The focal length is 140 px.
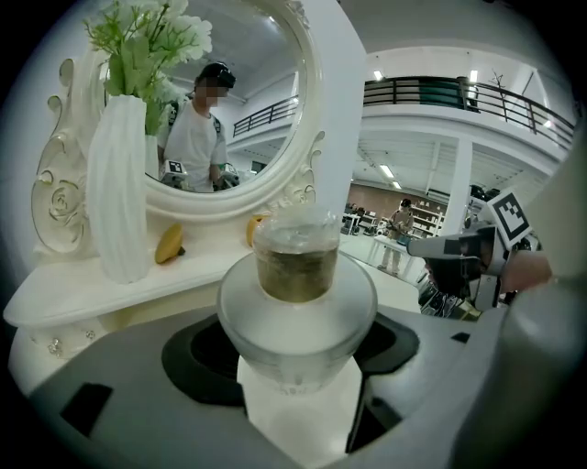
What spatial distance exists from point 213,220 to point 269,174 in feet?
0.527

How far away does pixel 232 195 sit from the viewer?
0.835 ft

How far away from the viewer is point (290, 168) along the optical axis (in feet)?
1.066

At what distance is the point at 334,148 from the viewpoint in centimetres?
49.6

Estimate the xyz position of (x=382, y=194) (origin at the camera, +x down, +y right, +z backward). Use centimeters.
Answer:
(-159.5, 352.6, -491.2)

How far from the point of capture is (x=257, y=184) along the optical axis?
287mm

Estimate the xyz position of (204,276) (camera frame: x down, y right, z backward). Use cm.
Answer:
(5.8, -12.4, -16.6)

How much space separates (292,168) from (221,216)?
20.7 centimetres

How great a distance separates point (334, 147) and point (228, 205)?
1.573 ft

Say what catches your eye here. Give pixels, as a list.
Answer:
- small frosted bottle [296,311]

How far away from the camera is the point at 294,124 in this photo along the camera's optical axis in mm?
334

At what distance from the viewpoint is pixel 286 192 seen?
35.9cm

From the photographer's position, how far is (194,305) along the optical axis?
0.655 ft

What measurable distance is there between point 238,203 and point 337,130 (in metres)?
0.505

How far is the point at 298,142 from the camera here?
0.324m

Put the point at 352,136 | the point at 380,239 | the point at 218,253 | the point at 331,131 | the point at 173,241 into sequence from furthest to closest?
the point at 380,239 > the point at 352,136 > the point at 331,131 > the point at 218,253 > the point at 173,241

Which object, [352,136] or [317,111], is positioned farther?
[352,136]

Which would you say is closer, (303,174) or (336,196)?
(303,174)
